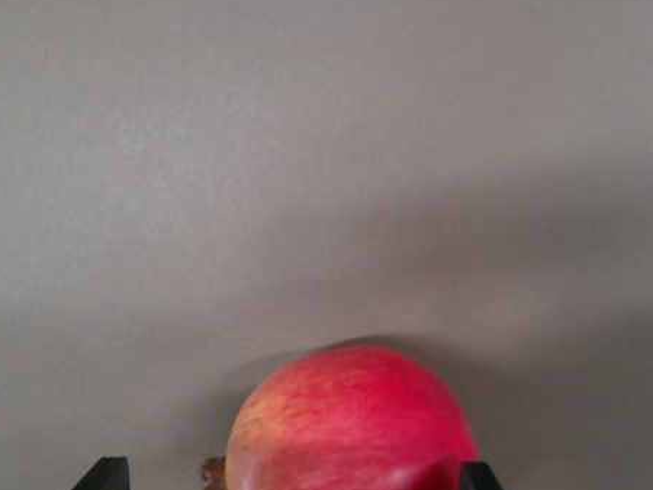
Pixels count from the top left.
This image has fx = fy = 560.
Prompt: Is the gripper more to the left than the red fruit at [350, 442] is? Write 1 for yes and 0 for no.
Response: 1

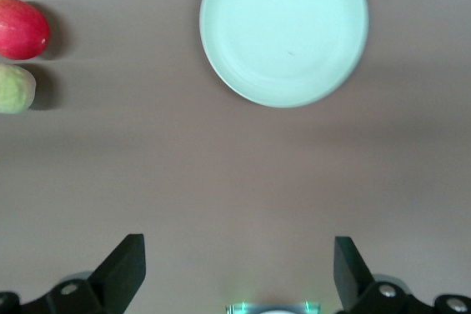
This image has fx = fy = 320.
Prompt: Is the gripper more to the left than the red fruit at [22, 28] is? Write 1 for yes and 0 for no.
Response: 0

